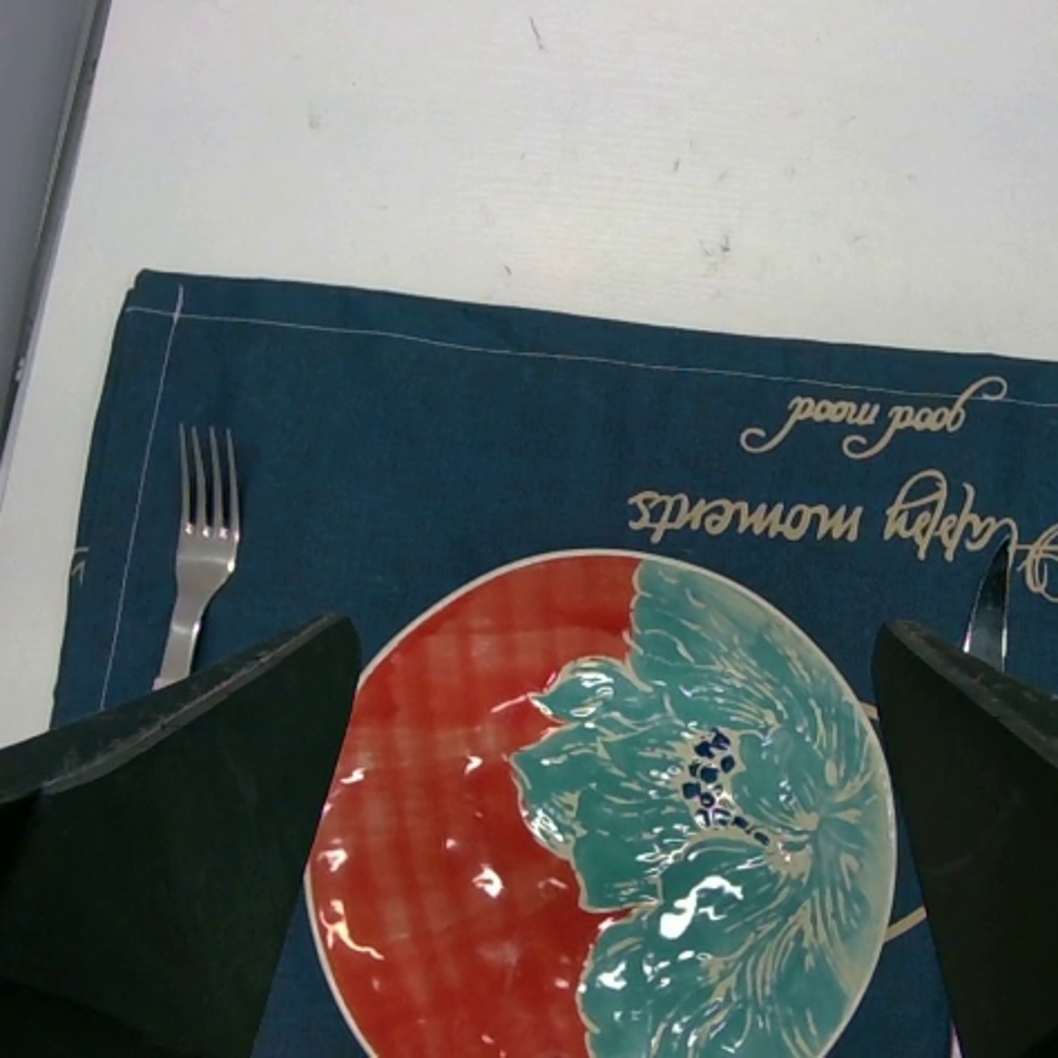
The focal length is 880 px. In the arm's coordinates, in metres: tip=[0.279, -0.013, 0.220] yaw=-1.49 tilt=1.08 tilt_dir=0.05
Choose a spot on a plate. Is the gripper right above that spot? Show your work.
Plate: at (614, 835)
Going straight down, the gripper lands at: (605, 675)
Gap right in the image ~ 0.005 m
Gap up in the image ~ -0.061 m
Image right, in the arm's axes = (cos(yaw), sin(yaw)) = (cos(-1.49), sin(-1.49)) = (0.081, -0.997)
Image up, in the arm's axes = (-sin(yaw), cos(yaw)) = (0.997, 0.081)
Move = gap right * image right + gap up * image up = 0.005 * (0.081, -0.997) + (-0.061) * (0.997, 0.081) = (-0.060, -0.010) m
New position = tip + move = (0.279, -0.013) + (-0.060, -0.010) = (0.219, -0.023) m
Distance to move = sqrt((-0.060)**2 + (-0.010)**2) = 0.061 m
Lined up (within 0.02 m)? 0.061 >= 0.02, so no
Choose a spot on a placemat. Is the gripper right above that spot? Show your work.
Placemat: at (503, 434)
Going straight down, the gripper lands at: (605, 675)
Gap right in the image ~ -0.044 m
Gap up in the image ~ 0.099 m
Image right, in the arm's axes = (cos(yaw), sin(yaw)) = (cos(-1.49), sin(-1.49)) = (0.081, -0.997)
Image up, in the arm's axes = (-sin(yaw), cos(yaw)) = (0.997, 0.081)
Move = gap right * image right + gap up * image up = -0.044 * (0.081, -0.997) + 0.099 * (0.997, 0.081) = (0.095, 0.052) m
New position = tip + move = (0.279, -0.013) + (0.095, 0.052) = (0.374, 0.039) m
Distance to move = sqrt(0.095**2 + 0.052**2) = 0.108 m
Lined up (within 0.02 m)? 0.108 >= 0.02, so no
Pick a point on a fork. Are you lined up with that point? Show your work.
Fork: at (195, 547)
Going straight down, the gripper lands at: (605, 675)
Gap right in the image ~ -0.166 m
Gap up in the image ~ 0.049 m
Image right, in the arm's axes = (cos(yaw), sin(yaw)) = (cos(-1.49), sin(-1.49)) = (0.081, -0.997)
Image up, in the arm's axes = (-sin(yaw), cos(yaw)) = (0.997, 0.081)
Move = gap right * image right + gap up * image up = -0.166 * (0.081, -0.997) + 0.049 * (0.997, 0.081) = (0.035, 0.169) m
New position = tip + move = (0.279, -0.013) + (0.035, 0.169) = (0.314, 0.156) m
Distance to move = sqrt(0.035**2 + 0.169**2) = 0.173 m
Lined up (within 0.02 m)? 0.173 >= 0.02, so no
